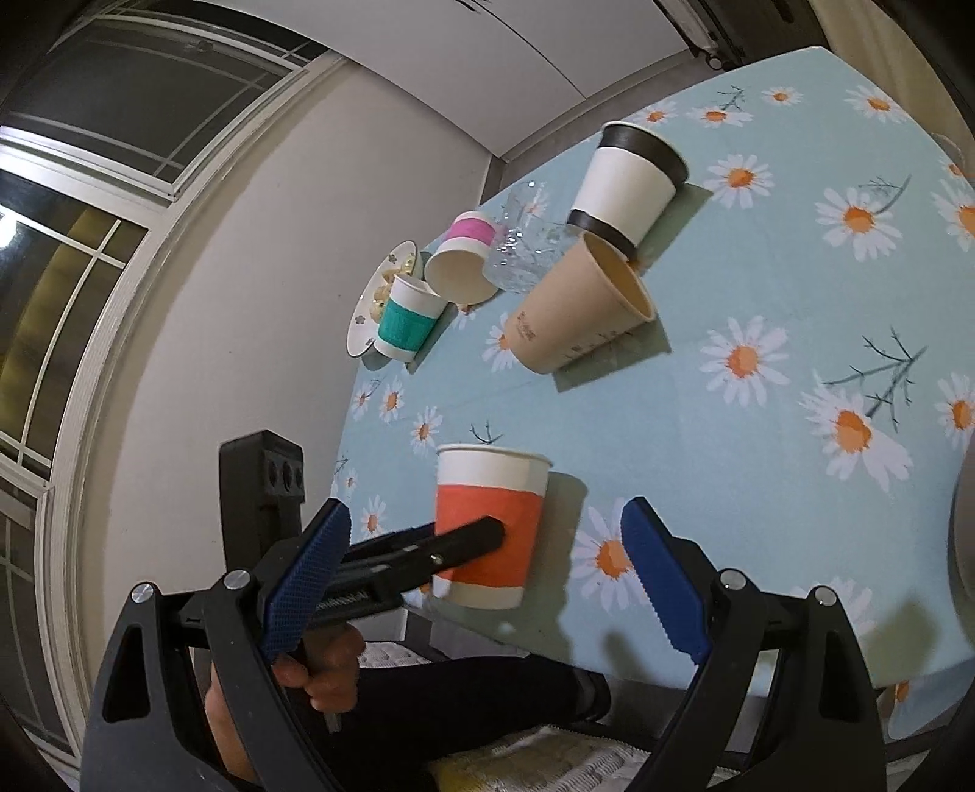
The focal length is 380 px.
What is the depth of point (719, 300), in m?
0.19
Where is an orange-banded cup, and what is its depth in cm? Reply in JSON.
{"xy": [479, 479], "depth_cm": 19.8}
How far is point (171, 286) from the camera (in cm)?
58.8
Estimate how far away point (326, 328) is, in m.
0.86
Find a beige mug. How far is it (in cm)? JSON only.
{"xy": [590, 298], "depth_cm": 20.1}
